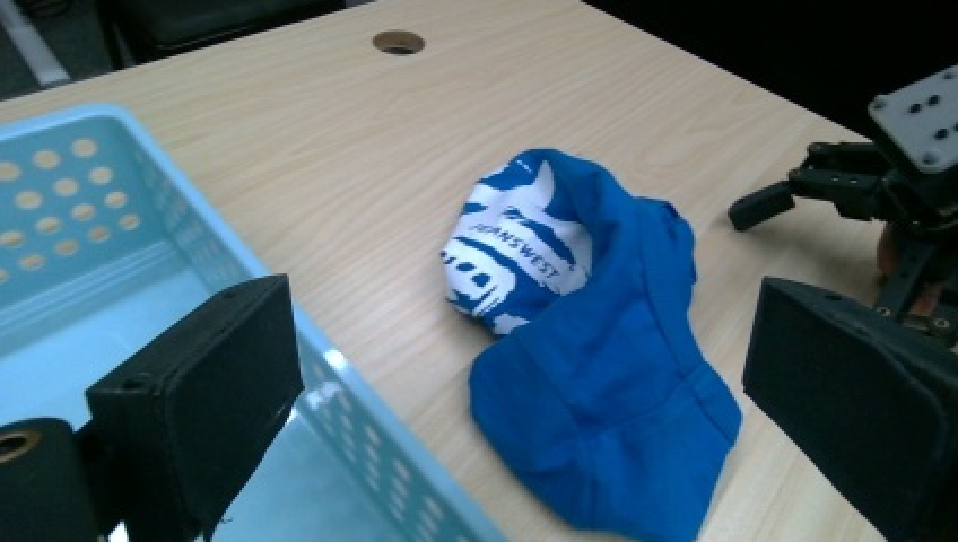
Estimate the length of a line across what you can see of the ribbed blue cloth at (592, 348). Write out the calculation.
Real size ≈ 10.2 cm
Endpoints: (471, 381), (687, 324)
Apparent size = √((687 − 471)² + (381 − 324)²) = 223 px
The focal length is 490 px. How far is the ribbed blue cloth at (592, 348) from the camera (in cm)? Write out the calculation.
Depth = focal length × real size / apparent size = 490 × 10.2 / 223 = 22.4 cm
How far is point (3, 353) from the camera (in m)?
0.23
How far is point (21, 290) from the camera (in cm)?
24.4
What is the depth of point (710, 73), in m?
0.51
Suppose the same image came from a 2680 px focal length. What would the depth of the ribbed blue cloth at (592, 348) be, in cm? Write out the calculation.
Depth = focal length × real size / apparent size = 2680 × 10.2 / 223 = 122.6 cm
